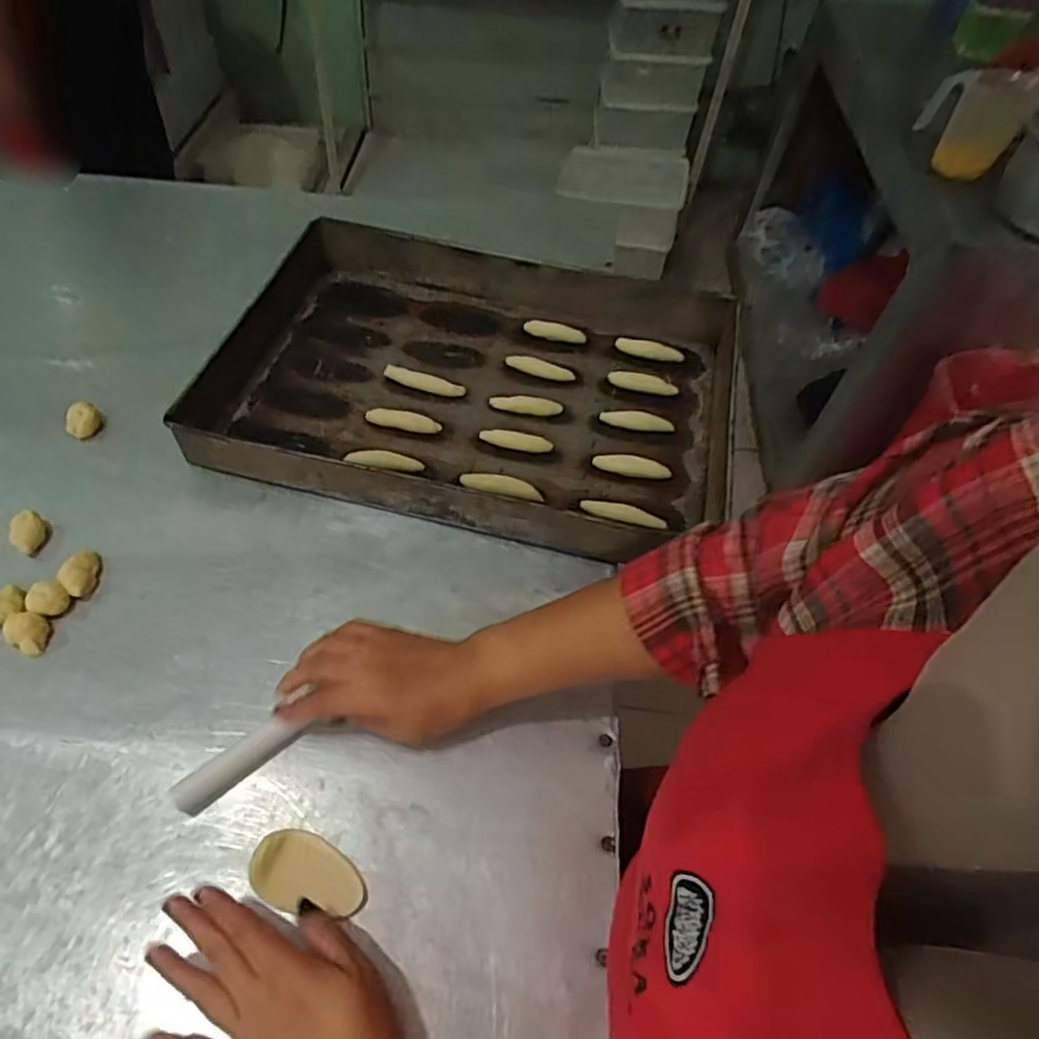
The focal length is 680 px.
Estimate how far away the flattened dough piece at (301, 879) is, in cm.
45.4
